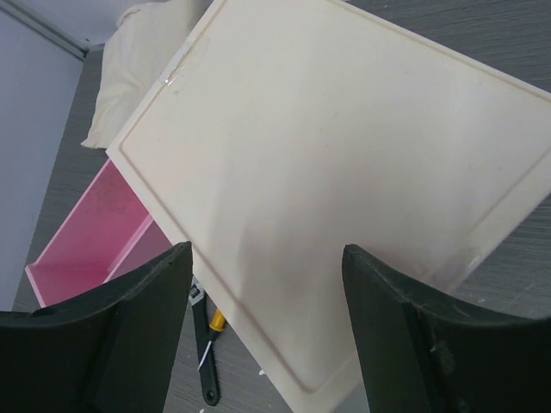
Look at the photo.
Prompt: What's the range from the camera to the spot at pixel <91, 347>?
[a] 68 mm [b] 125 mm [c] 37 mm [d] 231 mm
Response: [a]

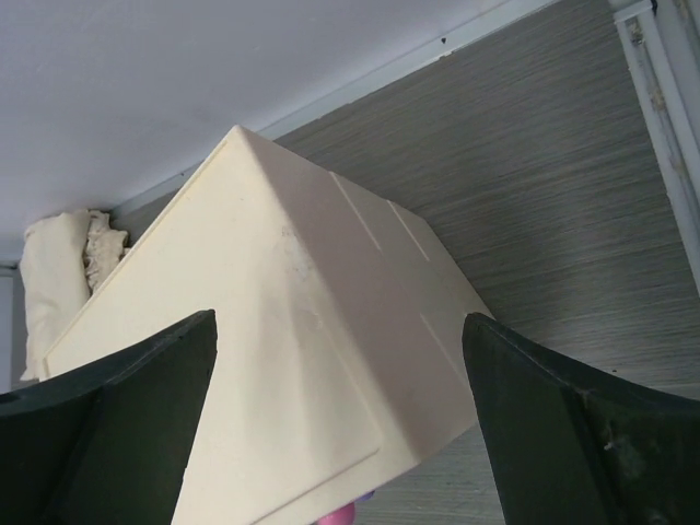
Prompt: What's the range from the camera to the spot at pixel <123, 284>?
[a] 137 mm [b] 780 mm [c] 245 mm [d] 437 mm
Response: [c]

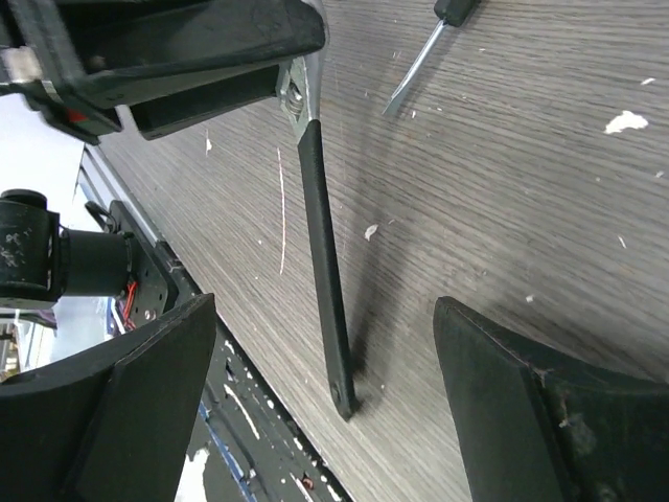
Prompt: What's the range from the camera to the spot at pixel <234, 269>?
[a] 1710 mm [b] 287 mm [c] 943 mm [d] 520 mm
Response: [b]

